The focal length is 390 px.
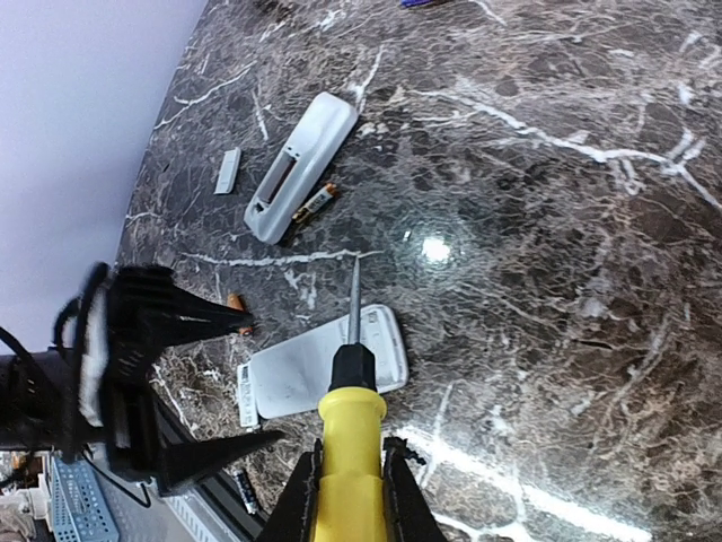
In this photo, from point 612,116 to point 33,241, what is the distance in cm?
77.2

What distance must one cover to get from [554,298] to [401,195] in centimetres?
12.0

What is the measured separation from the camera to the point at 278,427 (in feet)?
0.955

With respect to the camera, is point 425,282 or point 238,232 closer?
point 425,282

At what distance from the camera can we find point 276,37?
1.273ft

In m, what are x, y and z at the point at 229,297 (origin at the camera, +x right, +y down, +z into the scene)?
(-0.110, 0.023, 0.340)

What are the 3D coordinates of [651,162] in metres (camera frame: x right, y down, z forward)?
(0.161, -0.059, 0.157)

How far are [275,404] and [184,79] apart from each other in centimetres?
54.2

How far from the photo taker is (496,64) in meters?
0.221

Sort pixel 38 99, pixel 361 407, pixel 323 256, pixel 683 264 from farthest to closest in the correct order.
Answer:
pixel 38 99 → pixel 323 256 → pixel 683 264 → pixel 361 407

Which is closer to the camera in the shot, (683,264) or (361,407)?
(361,407)

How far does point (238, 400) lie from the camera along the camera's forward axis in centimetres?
32.7

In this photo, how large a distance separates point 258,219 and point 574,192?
0.770 ft

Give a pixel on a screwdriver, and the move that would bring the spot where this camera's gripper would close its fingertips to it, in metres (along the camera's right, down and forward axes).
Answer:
(348, 442), offset (-0.001, -0.011, -0.006)

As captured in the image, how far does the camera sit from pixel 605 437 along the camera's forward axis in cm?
15.4

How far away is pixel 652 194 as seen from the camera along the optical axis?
0.156 meters

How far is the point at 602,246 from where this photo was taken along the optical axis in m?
0.171

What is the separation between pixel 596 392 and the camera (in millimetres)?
162
